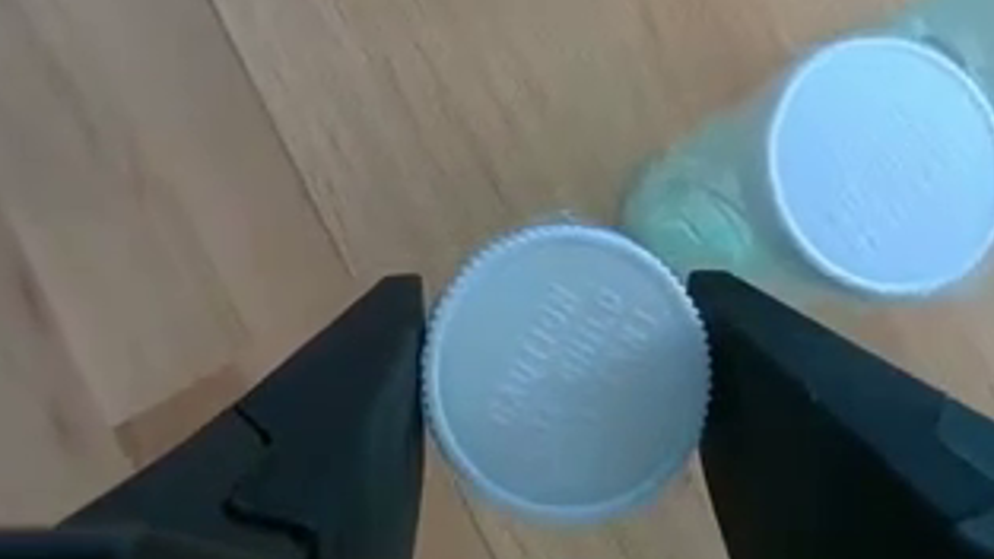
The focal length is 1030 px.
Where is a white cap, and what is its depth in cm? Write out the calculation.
Position in the image: (563, 338)
Edges: (565, 227), (565, 522)
Apparent size = 522 - 227 = 295 px
Real size ≈ 2.6 cm
Distance = focal length × real size / apparent size = 1030 × 2.6 / 295 = 9.1 cm
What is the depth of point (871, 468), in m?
0.067
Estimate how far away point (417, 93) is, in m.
0.160
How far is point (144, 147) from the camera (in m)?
0.295
